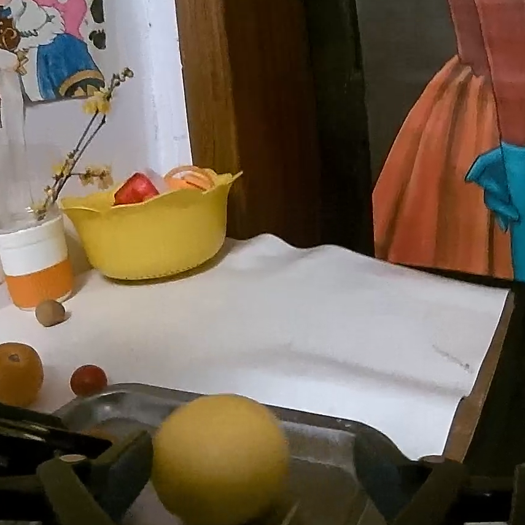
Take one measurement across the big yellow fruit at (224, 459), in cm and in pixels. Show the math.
Real span ≈ 4.7 cm
Edges: (157, 493), (281, 431)
Span in the image = √((281 − 157)² + (493 − 431)²) = 139 px
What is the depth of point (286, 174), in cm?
67.7
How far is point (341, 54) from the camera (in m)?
0.636
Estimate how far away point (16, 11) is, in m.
0.403
